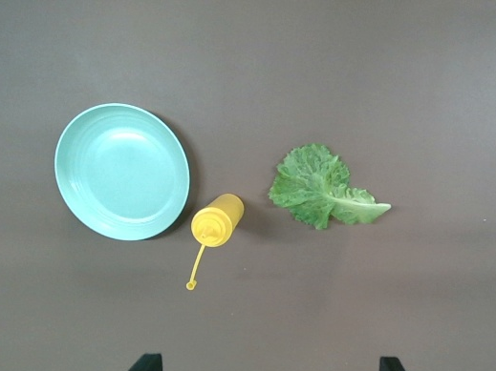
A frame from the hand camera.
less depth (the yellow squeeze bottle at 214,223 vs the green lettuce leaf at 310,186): yellow squeeze bottle
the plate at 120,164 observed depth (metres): 0.552
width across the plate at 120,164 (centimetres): 19.6
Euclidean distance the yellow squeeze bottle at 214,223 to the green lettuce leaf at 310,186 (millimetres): 174
